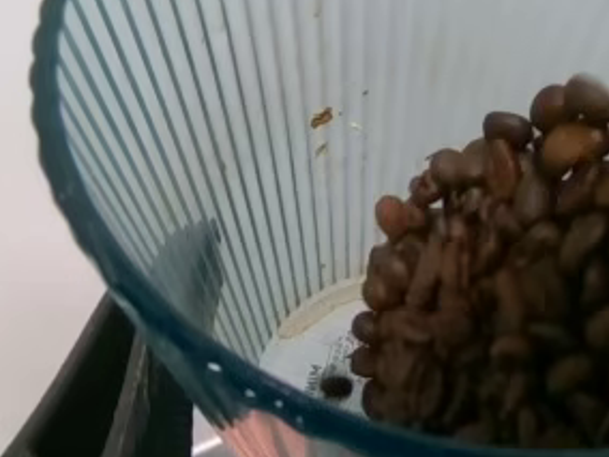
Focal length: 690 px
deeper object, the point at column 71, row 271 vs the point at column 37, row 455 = point at column 71, row 271
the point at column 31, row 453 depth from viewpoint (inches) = 3
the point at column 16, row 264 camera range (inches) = 14
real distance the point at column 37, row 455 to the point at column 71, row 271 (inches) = 11
